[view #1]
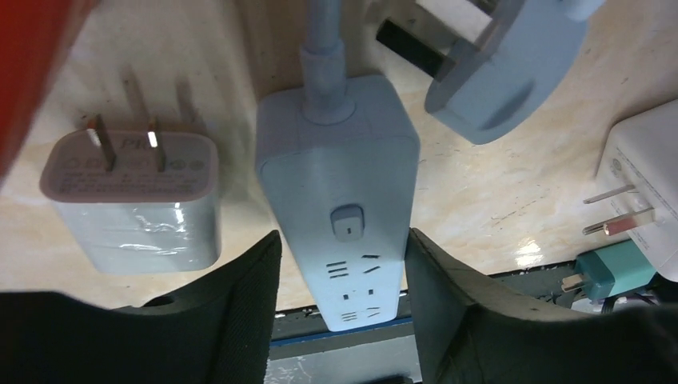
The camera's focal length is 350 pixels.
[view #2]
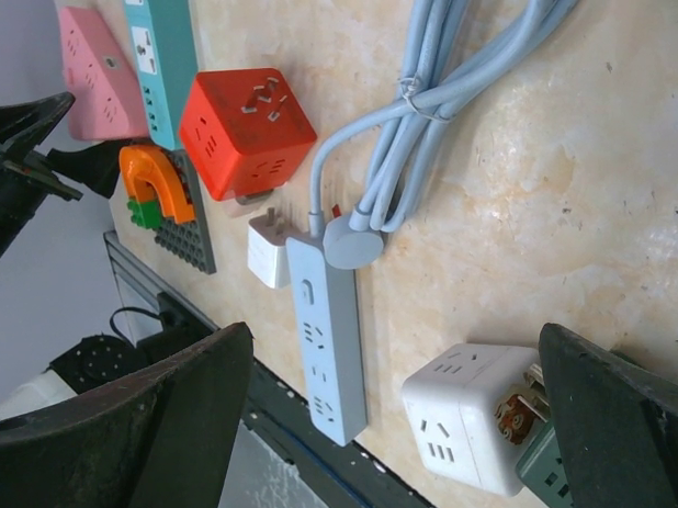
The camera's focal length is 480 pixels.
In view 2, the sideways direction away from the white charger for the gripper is left.
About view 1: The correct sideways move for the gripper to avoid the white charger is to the right.
